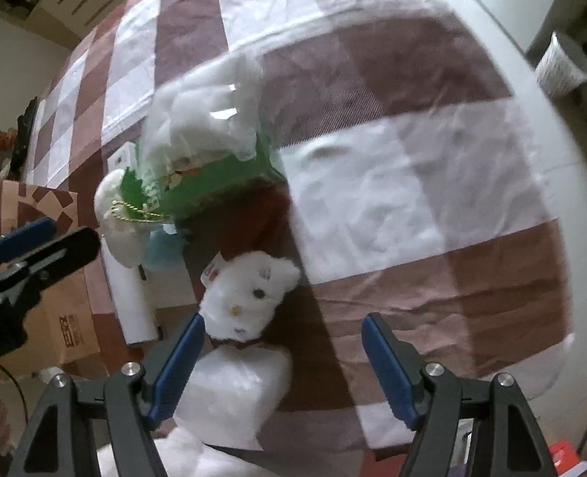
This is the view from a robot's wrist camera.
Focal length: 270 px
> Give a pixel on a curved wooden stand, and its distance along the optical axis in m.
I can't find the curved wooden stand in this picture.
> How far is the white wrapped packet at <235, 394> from me, looking through this camera? Round it.
Roughly 0.13 meters.
